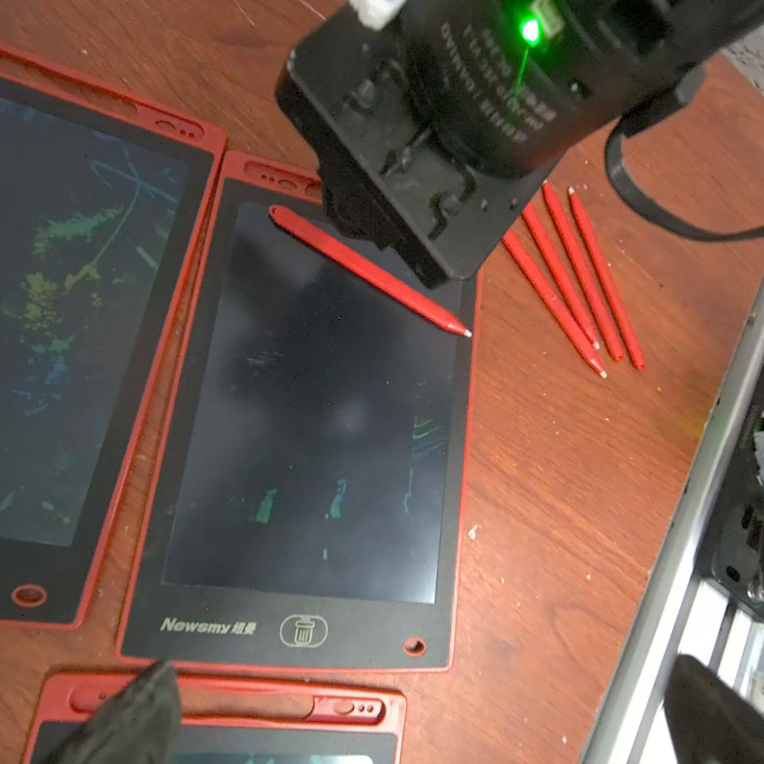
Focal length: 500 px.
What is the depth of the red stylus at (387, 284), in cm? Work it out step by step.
Real size ≈ 11.8 cm
Edge pixels: (270, 209), (469, 337)
Size in the image = √((469 − 270)² + (337 − 209)²) = 237 px
Depth = focal length × real size / size in the image = 500 × 11.8 / 237 = 24.9 cm
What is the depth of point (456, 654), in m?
0.24
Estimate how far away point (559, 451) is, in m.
0.28
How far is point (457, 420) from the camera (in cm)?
26.1
